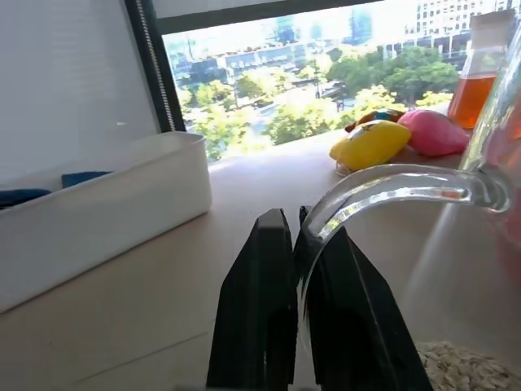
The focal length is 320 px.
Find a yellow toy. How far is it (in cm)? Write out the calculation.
Pixel: (377, 140)
Edges: (345, 165), (396, 124)
Apparent span = √((396 - 345)² + (165 - 124)²) = 65 px
True span ≈ 8.9 cm
Distance from the camera = focal length × true span / apparent span = 320 × 8.9 / 65 = 43.8 cm
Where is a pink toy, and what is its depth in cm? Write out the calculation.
Pixel: (436, 136)
Edges: (433, 112), (433, 155)
Apparent span = 155 - 112 = 43 px
True span ≈ 6.0 cm
Distance from the camera = focal length × true span / apparent span = 320 × 6.0 / 43 = 44.7 cm
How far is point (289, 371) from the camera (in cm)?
6.8
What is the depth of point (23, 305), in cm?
31.6
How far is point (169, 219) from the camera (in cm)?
39.4
